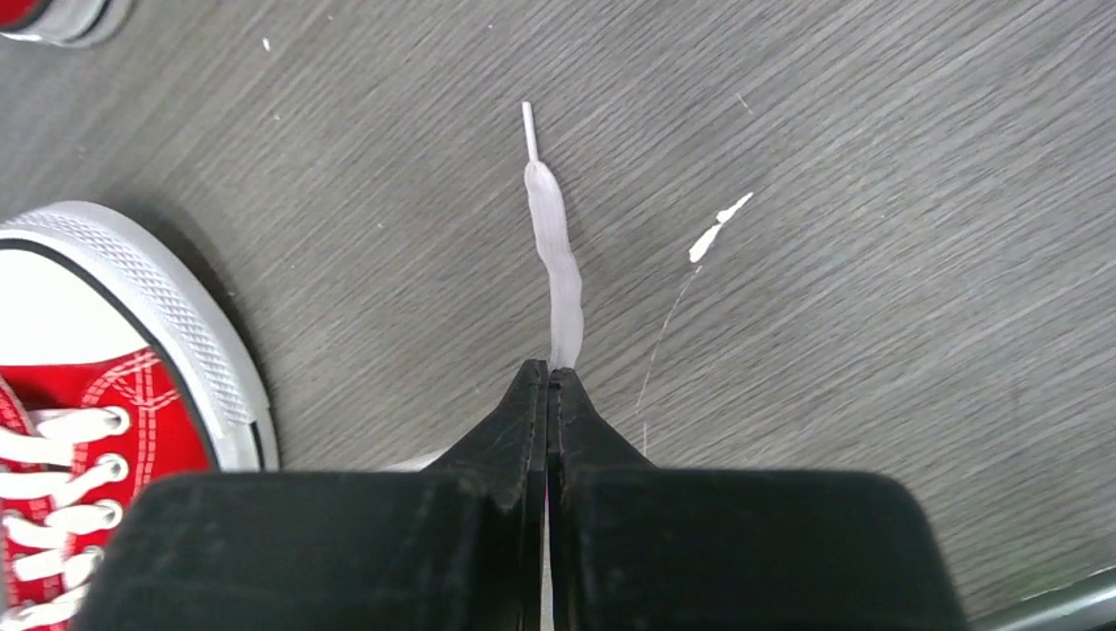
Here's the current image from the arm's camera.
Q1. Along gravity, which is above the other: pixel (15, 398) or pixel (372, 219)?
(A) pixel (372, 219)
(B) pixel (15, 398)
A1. B

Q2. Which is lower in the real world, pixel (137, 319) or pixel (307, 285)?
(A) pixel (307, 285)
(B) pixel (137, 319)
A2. A

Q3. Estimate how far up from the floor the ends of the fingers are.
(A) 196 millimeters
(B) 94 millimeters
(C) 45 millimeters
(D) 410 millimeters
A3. C

